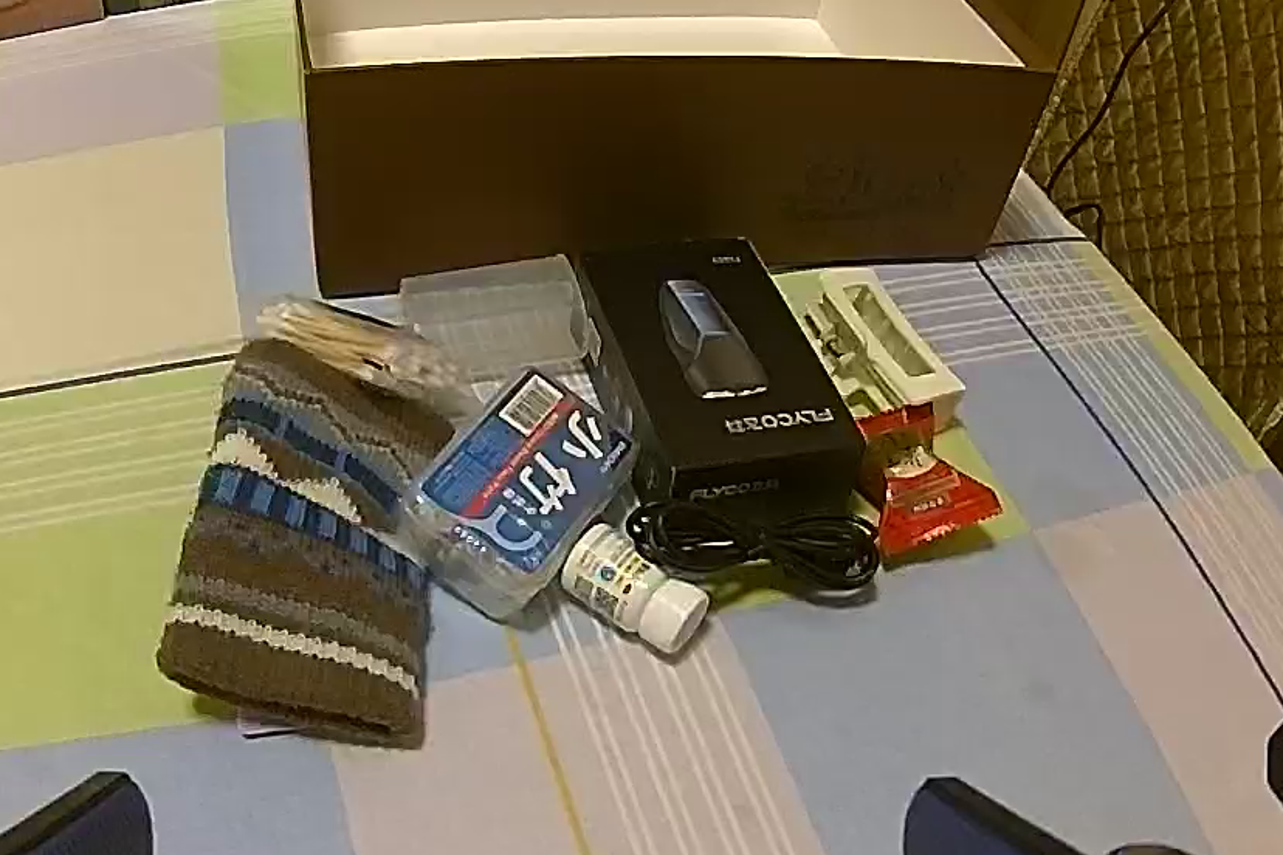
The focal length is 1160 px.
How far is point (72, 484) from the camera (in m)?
0.433
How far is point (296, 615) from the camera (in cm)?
36.3
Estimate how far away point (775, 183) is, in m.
0.498
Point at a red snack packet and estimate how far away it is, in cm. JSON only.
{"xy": [932, 493], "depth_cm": 42.6}
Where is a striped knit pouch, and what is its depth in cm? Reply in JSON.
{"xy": [312, 563], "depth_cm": 37.0}
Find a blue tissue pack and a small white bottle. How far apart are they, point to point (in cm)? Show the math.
Blue tissue pack: at (521, 493), depth ≈ 40.0 cm
Small white bottle: at (637, 589), depth ≈ 39.0 cm
Offset across the image ≈ 5.1 cm
Depth offset = 40.0 − 39.0 = 1.0 cm
Total distance = √(offset across the image² + depth offset²) = √(5.1² + 1.0²) = 5.2 cm
